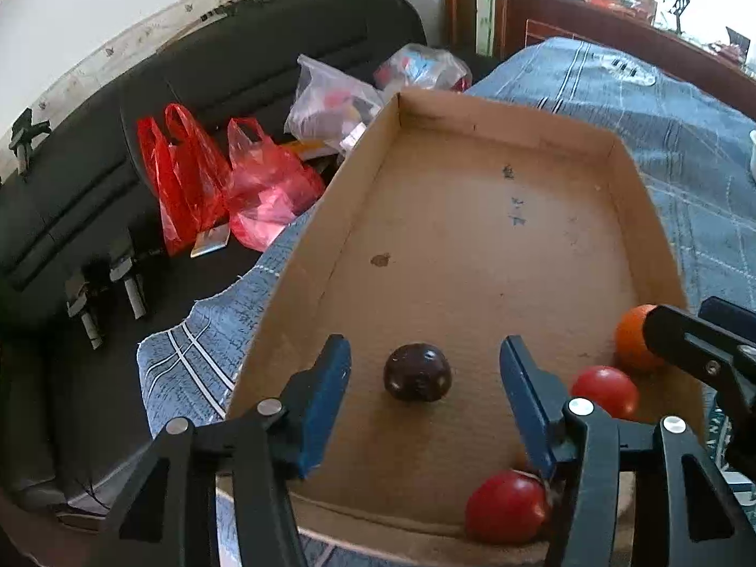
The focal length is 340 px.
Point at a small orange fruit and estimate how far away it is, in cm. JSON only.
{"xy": [632, 352], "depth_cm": 14.2}
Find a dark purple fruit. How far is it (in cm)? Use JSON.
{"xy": [415, 369], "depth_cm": 13.1}
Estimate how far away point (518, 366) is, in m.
0.097
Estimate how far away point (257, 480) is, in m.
0.050
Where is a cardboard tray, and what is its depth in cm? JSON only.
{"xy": [472, 222], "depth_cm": 21.4}
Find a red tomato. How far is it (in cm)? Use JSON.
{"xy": [605, 386], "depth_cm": 12.3}
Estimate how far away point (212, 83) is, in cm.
67.2
